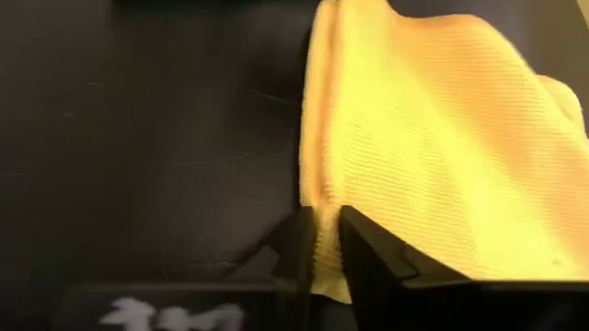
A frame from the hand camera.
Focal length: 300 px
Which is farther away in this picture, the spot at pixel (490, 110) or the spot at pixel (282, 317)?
spot at pixel (490, 110)
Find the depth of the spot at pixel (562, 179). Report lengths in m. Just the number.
0.143
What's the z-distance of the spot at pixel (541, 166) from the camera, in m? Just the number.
0.144
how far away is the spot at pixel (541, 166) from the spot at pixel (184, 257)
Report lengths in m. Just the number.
0.166
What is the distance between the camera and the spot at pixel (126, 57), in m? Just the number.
0.115
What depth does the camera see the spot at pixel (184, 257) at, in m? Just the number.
0.095
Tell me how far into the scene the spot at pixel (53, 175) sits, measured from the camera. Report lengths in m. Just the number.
0.091
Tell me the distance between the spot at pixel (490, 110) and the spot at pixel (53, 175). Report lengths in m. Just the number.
0.182
